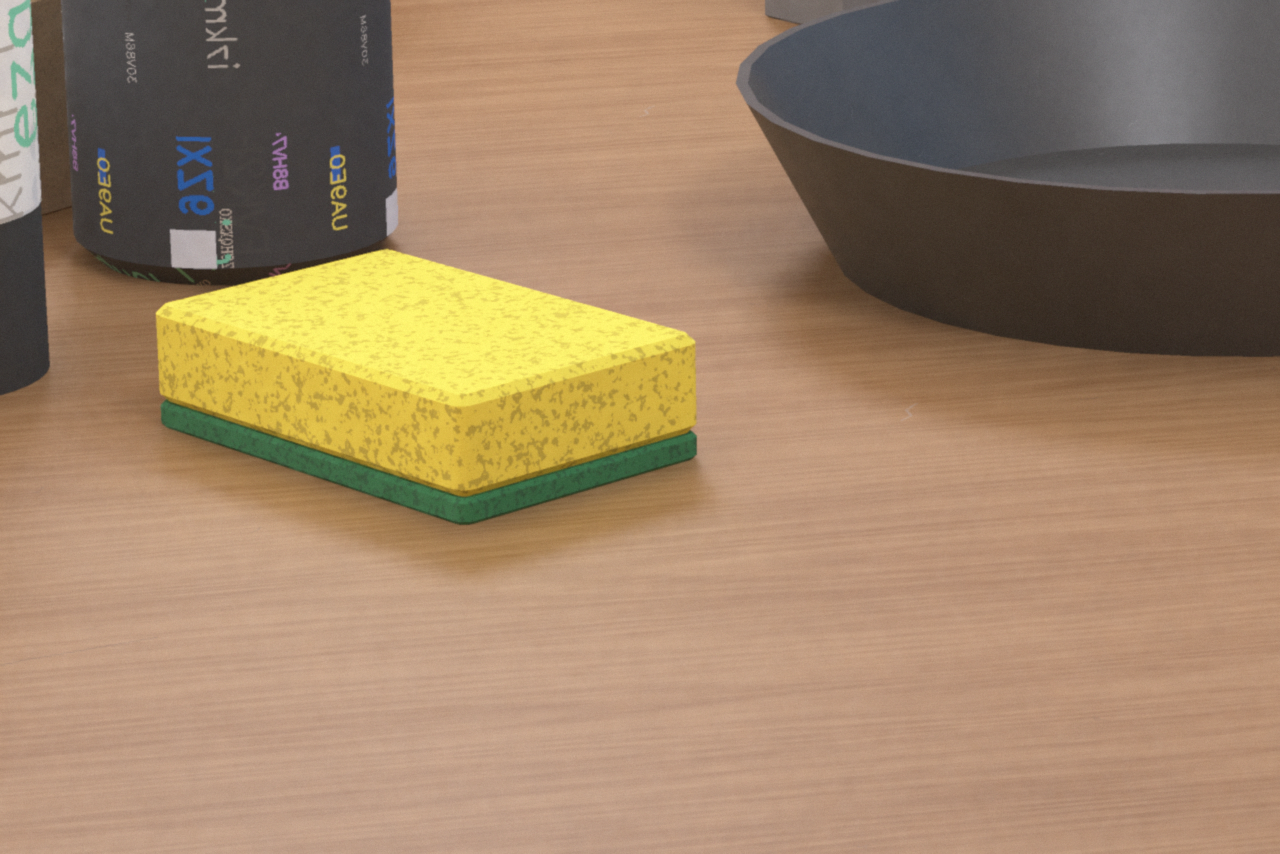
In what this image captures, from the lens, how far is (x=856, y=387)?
1.19 m

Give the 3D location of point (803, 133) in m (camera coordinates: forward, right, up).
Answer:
(1.229, 0.039, 0.069)

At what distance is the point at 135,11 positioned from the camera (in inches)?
49.54

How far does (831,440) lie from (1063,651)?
0.15m

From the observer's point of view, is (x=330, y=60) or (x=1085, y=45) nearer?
(x=330, y=60)

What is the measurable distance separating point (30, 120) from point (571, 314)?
140 mm

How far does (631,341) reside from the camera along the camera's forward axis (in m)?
1.12

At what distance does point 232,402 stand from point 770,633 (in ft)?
0.56

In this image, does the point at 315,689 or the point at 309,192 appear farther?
the point at 309,192

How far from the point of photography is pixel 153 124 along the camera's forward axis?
49.79 inches

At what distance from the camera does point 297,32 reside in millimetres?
1260

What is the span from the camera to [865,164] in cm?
121.0

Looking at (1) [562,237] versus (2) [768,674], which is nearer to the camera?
(2) [768,674]

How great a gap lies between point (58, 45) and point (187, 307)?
20.5cm

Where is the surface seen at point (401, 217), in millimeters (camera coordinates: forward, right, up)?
(1340, -61, 54)

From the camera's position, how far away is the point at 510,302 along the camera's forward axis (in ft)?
3.79

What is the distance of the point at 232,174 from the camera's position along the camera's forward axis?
1265mm

